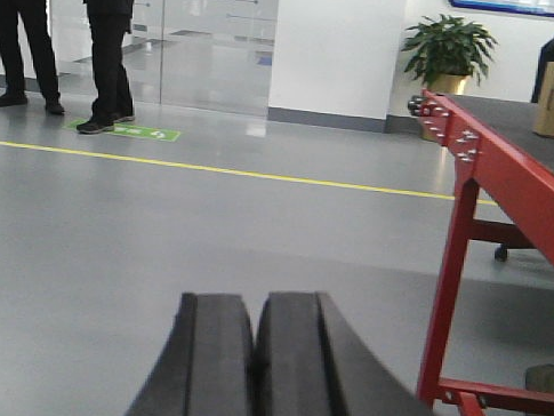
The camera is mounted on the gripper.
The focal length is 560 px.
**Which one is more distant from the lens: the spot at (518, 162) or the potted plant?**
That's the potted plant.

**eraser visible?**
No

**Say how far the spot at (151, 295) is from the grey floor at pixel (59, 269). [meters]**
Straight line: 0.4 m.

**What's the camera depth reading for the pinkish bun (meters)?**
I don't see a pinkish bun.

**Camera distance of the red table (meters)?**
About 1.0 m from the camera.

